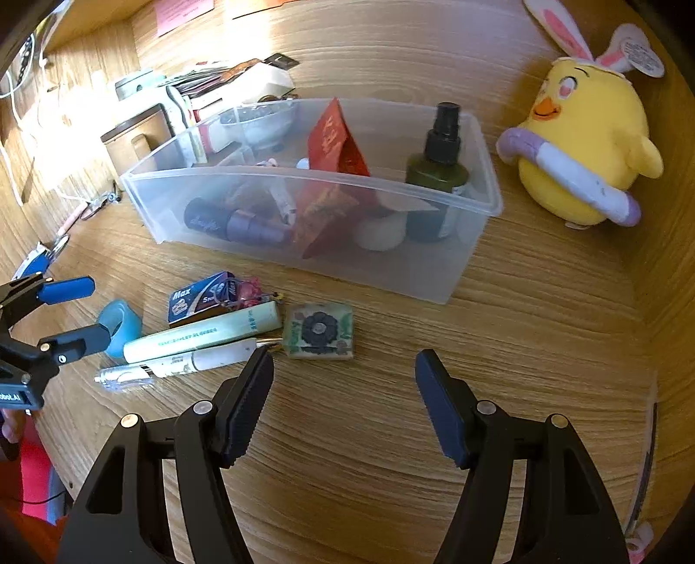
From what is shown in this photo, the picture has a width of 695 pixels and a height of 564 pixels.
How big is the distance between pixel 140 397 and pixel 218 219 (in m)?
0.125

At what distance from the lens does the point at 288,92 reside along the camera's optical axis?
0.976 feet

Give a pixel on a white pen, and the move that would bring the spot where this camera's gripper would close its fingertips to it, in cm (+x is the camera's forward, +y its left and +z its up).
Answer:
(203, 360), offset (-0.3, 7.6, -0.2)

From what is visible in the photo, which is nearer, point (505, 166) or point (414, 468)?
point (414, 468)

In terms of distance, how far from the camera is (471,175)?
14.1 centimetres

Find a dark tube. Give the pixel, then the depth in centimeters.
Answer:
(234,225), 15.8 centimeters

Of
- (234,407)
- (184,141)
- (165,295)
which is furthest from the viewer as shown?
(184,141)

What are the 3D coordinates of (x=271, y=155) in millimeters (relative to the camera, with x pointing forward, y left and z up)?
(277, 82, 154)

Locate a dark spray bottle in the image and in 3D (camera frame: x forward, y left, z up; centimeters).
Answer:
(439,165), at (14.3, -5.8, 7.4)

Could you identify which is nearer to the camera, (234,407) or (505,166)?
(234,407)

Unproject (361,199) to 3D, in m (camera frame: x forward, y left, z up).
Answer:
(0.111, -0.008, 0.038)

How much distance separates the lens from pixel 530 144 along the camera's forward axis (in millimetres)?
150

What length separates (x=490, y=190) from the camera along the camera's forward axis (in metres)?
0.098

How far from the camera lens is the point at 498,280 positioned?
160mm

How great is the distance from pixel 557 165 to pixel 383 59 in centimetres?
24.5

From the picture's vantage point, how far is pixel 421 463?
0.098 metres

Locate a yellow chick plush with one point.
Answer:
[585, 142]

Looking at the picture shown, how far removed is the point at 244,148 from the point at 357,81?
6.71 inches

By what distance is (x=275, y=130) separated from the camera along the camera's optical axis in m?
0.251

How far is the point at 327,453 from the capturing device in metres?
0.105

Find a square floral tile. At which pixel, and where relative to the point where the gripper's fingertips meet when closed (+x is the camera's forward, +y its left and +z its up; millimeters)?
[319,331], offset (2, 13, 15)

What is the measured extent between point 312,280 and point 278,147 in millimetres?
191
